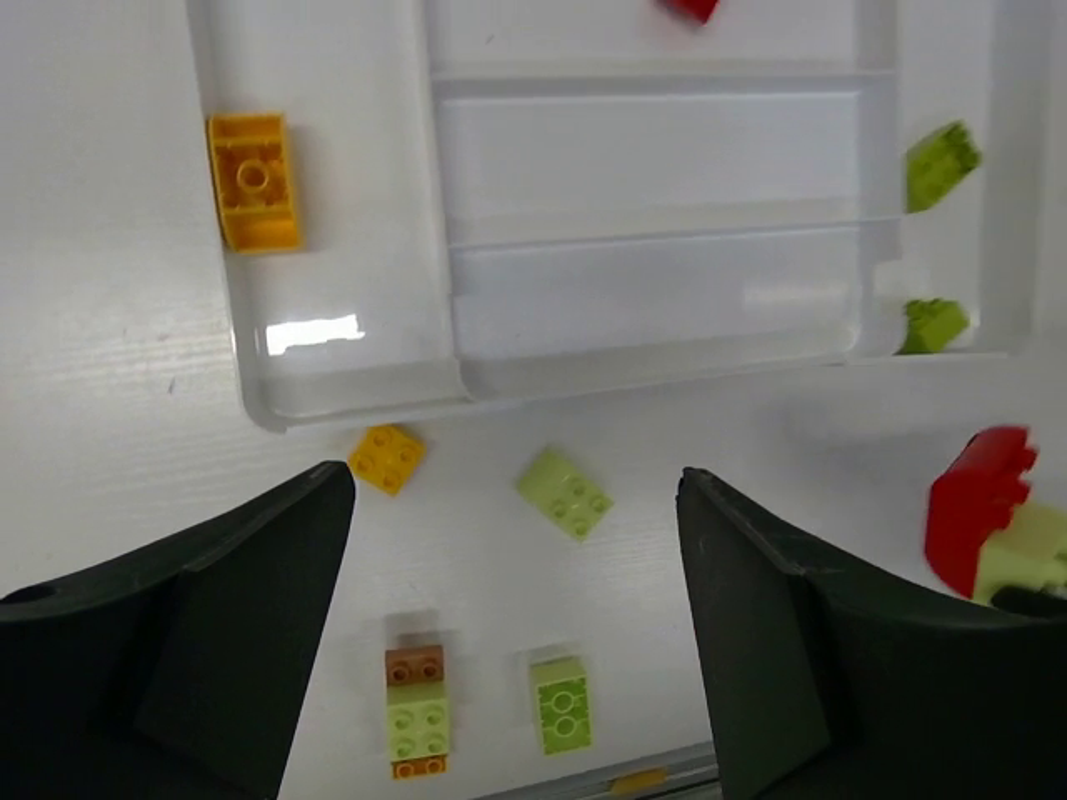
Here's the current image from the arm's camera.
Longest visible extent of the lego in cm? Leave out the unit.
5.2
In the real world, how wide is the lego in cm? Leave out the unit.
3.3
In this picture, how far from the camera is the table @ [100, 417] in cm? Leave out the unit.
32.9
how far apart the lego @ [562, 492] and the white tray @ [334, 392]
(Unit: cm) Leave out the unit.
13.6
